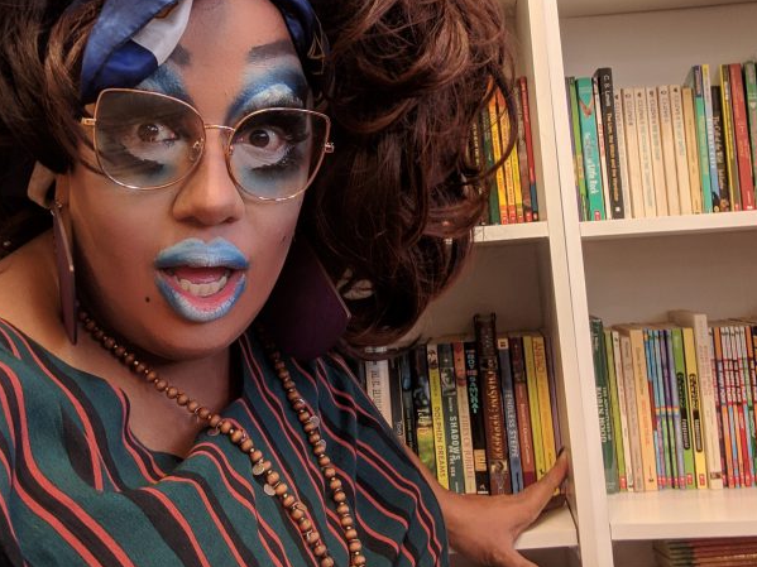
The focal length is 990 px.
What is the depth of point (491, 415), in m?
1.527
